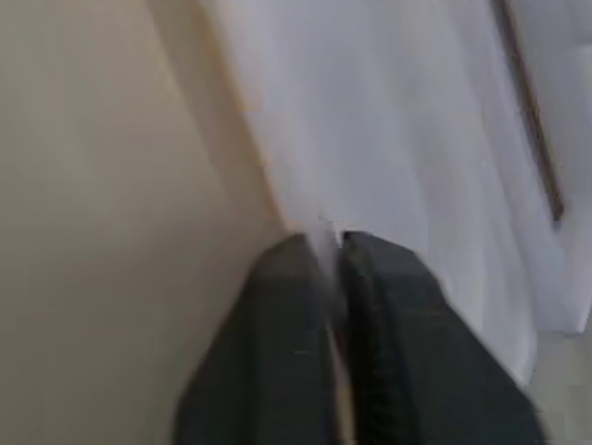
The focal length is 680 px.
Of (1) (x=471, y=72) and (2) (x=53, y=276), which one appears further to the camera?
(1) (x=471, y=72)

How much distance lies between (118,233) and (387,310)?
0.109ft

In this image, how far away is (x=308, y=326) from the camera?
0.073 metres

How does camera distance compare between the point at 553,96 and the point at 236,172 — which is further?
the point at 553,96

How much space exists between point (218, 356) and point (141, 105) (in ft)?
0.114

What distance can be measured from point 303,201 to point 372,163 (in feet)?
0.076

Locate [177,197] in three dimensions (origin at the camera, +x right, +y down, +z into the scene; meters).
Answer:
(-0.016, -0.003, 0.089)

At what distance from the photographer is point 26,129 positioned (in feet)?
0.243

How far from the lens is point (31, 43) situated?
0.247ft

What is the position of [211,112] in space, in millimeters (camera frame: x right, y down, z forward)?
(-12, -15, 94)

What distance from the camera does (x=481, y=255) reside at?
16.3 cm

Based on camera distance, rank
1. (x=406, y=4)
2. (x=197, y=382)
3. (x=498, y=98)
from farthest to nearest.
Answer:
(x=498, y=98) > (x=406, y=4) > (x=197, y=382)

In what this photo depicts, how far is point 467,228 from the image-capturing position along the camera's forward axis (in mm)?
157

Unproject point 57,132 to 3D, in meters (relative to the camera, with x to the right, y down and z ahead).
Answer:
(-0.028, -0.010, 0.077)

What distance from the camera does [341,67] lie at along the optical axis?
0.116 meters

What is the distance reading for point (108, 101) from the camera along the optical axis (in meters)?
0.083

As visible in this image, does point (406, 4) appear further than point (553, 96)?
No

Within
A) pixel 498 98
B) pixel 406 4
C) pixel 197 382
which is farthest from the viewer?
pixel 498 98

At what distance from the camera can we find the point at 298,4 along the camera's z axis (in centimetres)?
10.7

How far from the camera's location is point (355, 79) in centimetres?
11.9

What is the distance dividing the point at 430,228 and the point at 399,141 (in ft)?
0.063

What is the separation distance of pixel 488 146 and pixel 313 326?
0.122 m

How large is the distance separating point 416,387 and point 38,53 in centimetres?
5.5
